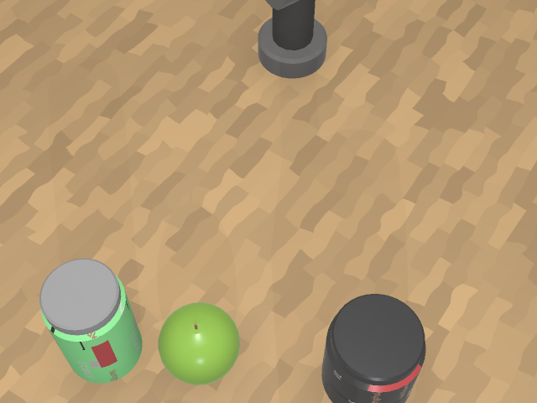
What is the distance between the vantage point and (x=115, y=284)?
689mm

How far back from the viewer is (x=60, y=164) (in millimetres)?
919

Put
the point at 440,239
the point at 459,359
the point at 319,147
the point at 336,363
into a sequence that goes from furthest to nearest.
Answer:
the point at 319,147
the point at 440,239
the point at 459,359
the point at 336,363

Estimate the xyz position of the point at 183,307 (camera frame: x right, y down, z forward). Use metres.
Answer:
(-0.081, 0.101, 0.754)

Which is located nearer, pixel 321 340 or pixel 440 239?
pixel 321 340

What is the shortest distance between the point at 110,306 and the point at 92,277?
3.3 cm

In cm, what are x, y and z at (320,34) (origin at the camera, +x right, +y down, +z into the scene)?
(6.5, -20.7, 97.9)

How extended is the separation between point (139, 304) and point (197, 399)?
0.395 ft

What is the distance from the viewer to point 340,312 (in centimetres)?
70.2

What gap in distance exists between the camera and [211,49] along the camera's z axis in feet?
3.325

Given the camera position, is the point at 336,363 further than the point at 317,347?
No

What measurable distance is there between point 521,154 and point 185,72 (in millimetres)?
421

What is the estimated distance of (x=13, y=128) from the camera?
94.7 cm

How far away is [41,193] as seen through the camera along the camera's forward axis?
0.897 m

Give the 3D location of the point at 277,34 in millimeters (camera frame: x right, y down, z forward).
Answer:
(11, -202, 956)

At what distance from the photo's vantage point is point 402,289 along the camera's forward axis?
2.727 ft

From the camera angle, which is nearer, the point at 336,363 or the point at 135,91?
the point at 336,363

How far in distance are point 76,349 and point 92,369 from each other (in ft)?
0.164

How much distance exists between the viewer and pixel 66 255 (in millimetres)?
854

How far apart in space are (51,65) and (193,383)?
1.562ft

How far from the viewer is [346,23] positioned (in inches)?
40.86

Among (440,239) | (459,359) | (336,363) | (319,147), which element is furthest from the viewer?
(319,147)

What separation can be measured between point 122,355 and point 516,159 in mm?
501
